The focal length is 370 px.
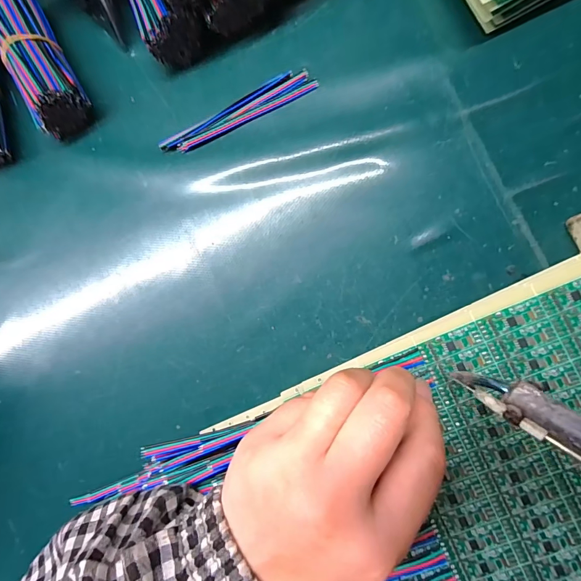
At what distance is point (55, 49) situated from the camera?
243 mm

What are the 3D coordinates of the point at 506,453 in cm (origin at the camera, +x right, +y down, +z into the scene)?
(10.9, 8.3, 19.4)

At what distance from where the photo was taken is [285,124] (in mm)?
253

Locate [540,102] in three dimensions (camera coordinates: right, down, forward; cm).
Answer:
(15.2, -11.5, 24.2)

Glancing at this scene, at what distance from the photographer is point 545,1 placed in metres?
0.24

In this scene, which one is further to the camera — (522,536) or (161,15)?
(161,15)

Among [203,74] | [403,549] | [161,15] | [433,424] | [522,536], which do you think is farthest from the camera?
[203,74]

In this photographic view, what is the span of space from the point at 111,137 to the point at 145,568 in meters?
0.26

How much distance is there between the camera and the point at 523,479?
192 mm

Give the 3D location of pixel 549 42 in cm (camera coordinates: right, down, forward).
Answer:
(15.9, -15.2, 24.5)

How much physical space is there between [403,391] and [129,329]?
187 mm

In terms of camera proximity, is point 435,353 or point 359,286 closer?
point 435,353

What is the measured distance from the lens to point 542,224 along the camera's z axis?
23.8 cm

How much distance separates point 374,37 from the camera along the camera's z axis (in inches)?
9.90

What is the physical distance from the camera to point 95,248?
0.839 feet

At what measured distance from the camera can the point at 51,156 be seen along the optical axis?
263mm

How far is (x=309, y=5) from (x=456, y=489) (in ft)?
1.03

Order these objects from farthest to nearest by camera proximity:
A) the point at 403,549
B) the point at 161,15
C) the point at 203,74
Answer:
1. the point at 203,74
2. the point at 161,15
3. the point at 403,549

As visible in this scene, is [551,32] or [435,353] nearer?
[435,353]

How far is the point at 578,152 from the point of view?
0.24 m

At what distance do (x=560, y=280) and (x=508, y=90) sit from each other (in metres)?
0.13

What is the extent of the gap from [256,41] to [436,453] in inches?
10.80

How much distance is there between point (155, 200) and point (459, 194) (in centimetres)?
20.0
